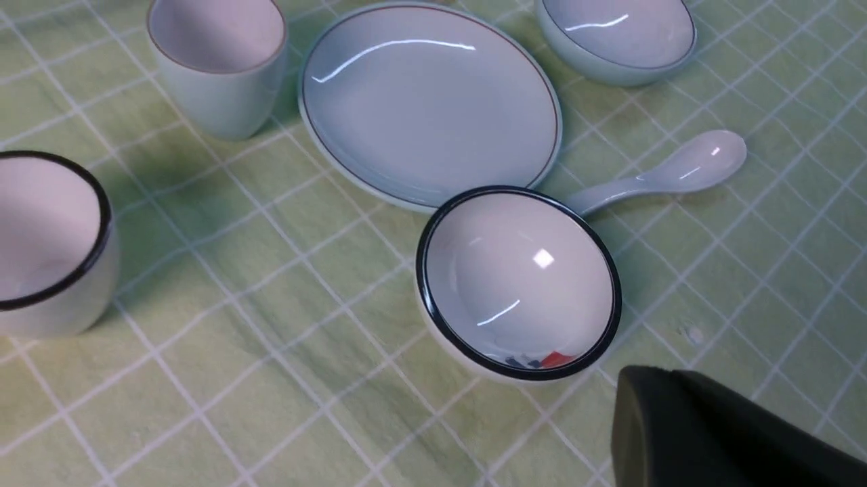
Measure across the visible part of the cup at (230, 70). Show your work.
Real size: about 6.4 cm
Edges: (160, 70), (284, 70)
Size in the image = 284 - 160 = 124 px
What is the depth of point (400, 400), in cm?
33.1
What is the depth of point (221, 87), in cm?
32.2
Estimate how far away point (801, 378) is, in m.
0.39
